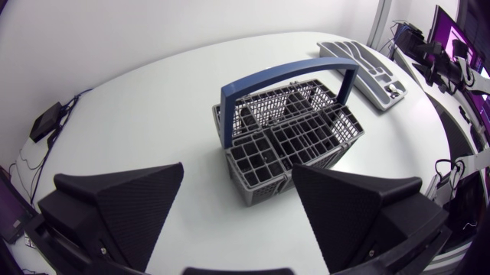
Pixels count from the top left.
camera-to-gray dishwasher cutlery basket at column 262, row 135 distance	23.9 cm
